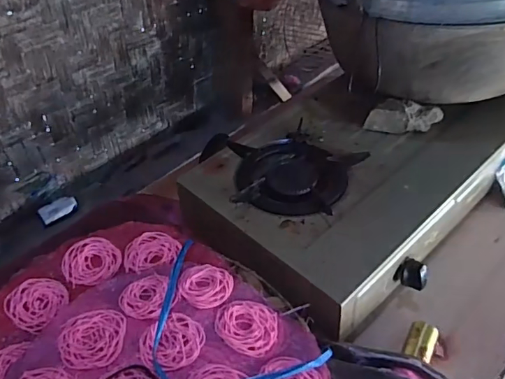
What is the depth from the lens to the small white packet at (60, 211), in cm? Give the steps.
Edges: (40, 219), (76, 200)
True size parallel to the image plane ~ 8.9 cm
Size in pixels = sqrt((76 - 40)**2 + (219 - 200)**2) = 41 px
Focal length ~ 450 px
Distance = focal length * true size / size in pixels = 450 * 8.9 / 41 = 97.7 cm
